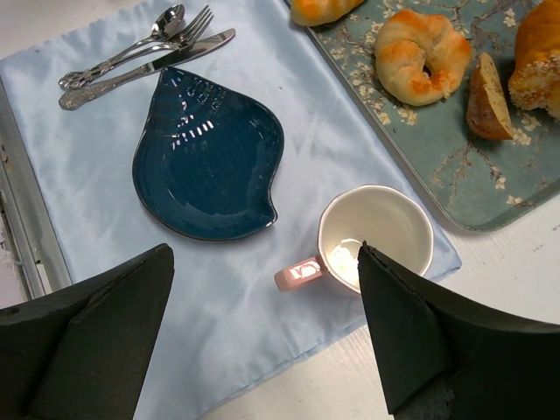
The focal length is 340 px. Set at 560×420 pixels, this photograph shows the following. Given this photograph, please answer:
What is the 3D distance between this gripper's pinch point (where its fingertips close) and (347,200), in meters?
0.128

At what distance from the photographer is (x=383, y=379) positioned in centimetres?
11.6

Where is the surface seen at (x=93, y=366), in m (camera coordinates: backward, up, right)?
(-0.083, -0.037, -0.046)

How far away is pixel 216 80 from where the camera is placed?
0.413 metres

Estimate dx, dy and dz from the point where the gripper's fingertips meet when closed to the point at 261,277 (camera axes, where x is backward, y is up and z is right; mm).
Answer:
(-195, -46, -13)

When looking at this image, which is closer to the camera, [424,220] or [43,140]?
[424,220]

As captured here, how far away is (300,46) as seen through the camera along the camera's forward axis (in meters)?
0.416

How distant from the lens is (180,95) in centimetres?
37.7

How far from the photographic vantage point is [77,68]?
0.415 metres

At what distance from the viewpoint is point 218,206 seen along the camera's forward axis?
35.0 cm

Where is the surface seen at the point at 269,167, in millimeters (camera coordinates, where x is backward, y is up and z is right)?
(-352, 49, -11)

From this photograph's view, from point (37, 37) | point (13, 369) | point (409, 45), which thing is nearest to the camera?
point (13, 369)

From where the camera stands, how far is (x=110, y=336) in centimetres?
9.2

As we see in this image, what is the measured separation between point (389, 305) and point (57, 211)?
37.3 centimetres

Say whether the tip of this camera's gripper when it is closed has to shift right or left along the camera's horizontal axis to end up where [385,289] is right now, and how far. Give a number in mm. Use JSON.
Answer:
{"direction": "right", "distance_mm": 41}

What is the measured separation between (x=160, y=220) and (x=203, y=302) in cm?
9.1

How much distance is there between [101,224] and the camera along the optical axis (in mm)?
360

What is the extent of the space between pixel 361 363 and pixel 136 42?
453mm

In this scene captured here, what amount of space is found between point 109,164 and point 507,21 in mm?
512

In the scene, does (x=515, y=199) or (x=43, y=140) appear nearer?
(x=515, y=199)

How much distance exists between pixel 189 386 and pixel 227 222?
0.155 metres

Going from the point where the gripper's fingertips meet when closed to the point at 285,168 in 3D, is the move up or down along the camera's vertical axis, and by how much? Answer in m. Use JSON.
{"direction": "up", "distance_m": 0.068}

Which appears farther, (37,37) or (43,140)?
(37,37)

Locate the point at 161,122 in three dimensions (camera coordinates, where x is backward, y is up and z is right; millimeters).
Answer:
(-367, 99, -128)

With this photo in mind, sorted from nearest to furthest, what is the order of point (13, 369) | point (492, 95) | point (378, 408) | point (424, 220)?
1. point (13, 369)
2. point (424, 220)
3. point (378, 408)
4. point (492, 95)

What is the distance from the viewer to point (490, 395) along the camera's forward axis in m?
0.063

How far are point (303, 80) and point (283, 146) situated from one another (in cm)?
10.5
